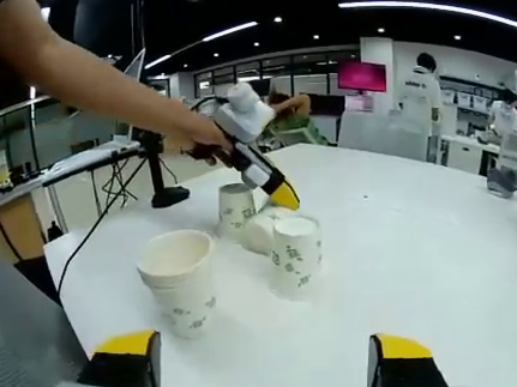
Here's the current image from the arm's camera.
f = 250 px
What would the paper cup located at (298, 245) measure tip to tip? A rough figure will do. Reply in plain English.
Looks like 0.10 meters.
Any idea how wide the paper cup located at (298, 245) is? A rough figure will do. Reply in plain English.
Around 0.06 meters, I'd say.
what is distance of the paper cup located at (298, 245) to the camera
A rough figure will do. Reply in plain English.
About 0.26 meters.
